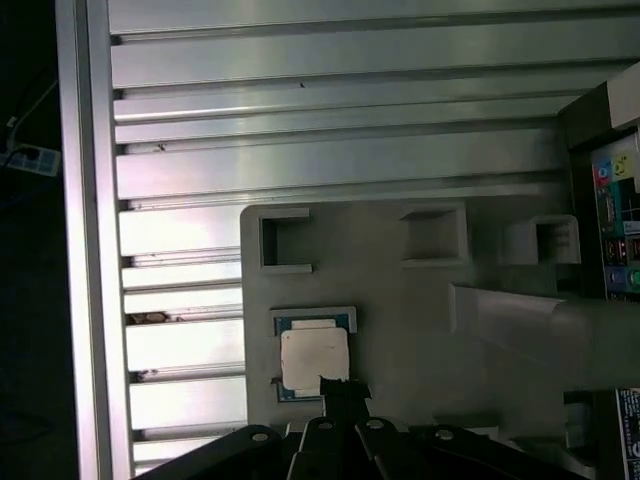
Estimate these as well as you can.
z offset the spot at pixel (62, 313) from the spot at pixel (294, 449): 37 inches.
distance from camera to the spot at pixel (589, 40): 11 inches.
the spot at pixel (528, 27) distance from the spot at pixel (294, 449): 13 inches.
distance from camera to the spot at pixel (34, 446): 42 inches.
